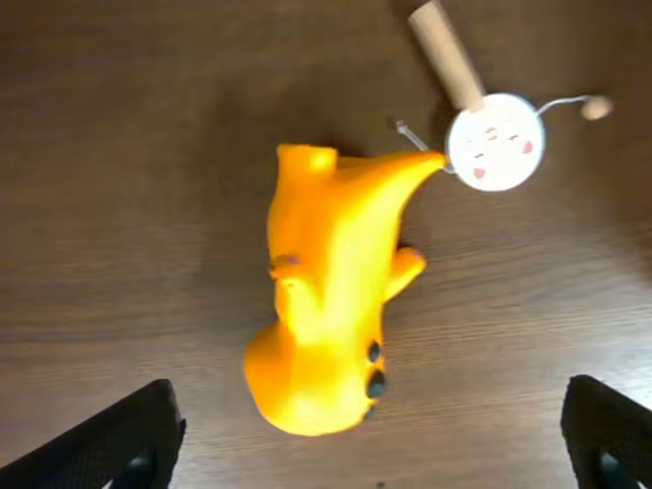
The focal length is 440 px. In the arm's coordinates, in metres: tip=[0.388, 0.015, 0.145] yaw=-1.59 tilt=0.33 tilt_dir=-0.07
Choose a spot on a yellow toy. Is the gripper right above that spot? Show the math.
Yellow toy: at (340, 272)
Going straight down, the gripper lands at: (370, 295)
Gap right in the picture ≈ -0.012 m
Gap up in the picture ≈ 0.012 m
Picture right, in the arm's axes = (cos(yaw), sin(yaw)) = (cos(-1.59), sin(-1.59)) = (-0.019, -1.000)
Picture up, in the arm's axes = (-sin(yaw), cos(yaw)) = (1.000, -0.019)
Move = gap right * picture right + gap up * picture up = -0.012 * (-0.019, -1.000) + 0.012 * (1.000, -0.019) = (0.012, 0.012) m
New position = tip + move = (0.388, 0.015) + (0.012, 0.012) = (0.400, 0.027) m
Distance to move = sqrt(0.012^2 + 0.012^2) = 0.017 m
Lined up (within 0.02 m)? 0.017 < 0.02, so yes
